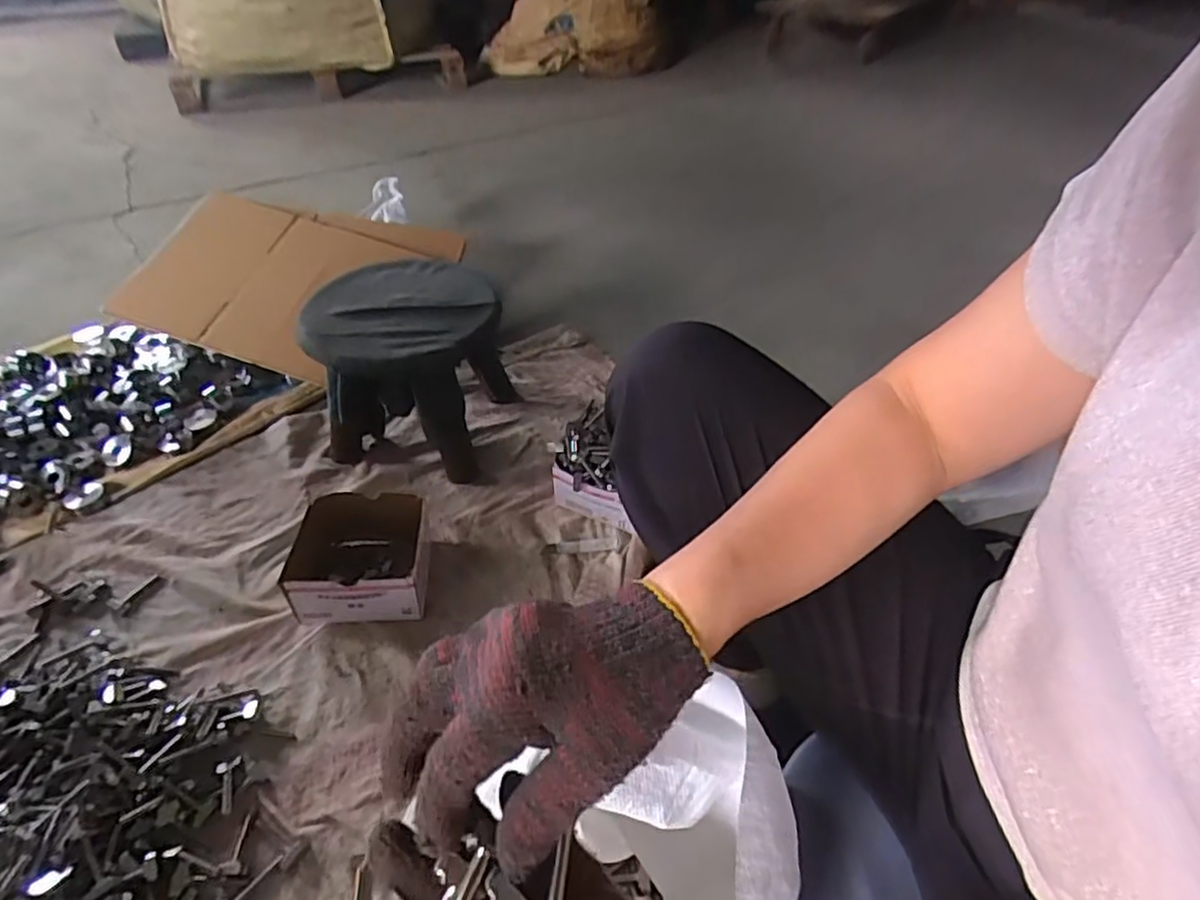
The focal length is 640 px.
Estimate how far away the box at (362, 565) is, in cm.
78.7
